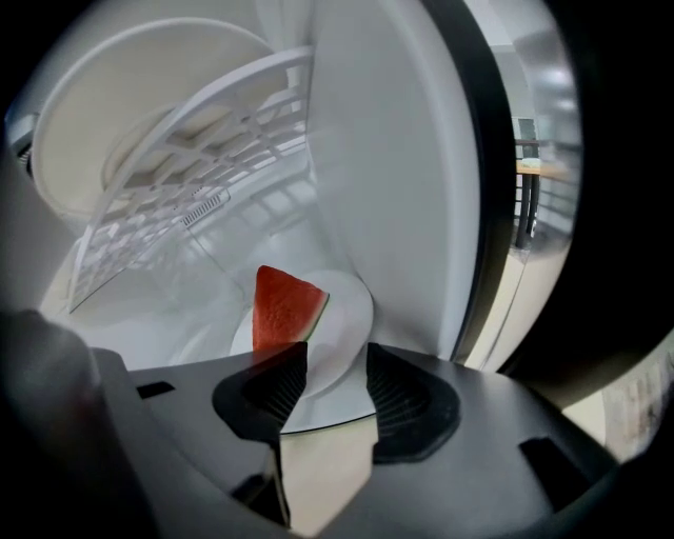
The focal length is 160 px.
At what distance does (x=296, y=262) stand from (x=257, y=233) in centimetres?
7.4

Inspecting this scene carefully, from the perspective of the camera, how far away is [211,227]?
7.92 inches

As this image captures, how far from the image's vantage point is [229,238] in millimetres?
214

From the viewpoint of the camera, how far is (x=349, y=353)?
0.111 meters

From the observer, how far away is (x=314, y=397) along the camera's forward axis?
9.6 cm

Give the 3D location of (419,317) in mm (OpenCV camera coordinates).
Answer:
(37, 22, 64)

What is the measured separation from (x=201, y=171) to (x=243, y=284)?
0.195 m

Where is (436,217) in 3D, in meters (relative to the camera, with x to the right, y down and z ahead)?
(0.025, -0.013, 0.034)

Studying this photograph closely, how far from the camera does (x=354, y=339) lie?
0.118 meters

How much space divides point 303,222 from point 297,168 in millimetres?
76

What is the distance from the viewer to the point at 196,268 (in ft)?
0.715

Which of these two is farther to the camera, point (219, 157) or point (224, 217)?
point (224, 217)

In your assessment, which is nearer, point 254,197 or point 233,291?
point 254,197

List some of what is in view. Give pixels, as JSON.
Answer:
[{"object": "fridge", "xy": [390, 158]}, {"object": "glass shelf", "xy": [328, 419]}, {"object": "wire rack", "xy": [201, 178]}, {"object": "watermelon slice", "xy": [281, 311]}, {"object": "plate", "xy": [341, 317]}]

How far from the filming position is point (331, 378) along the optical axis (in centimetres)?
10.1

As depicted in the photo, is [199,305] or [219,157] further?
[199,305]

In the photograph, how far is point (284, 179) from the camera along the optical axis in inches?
7.76

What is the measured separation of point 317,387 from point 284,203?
0.218 m
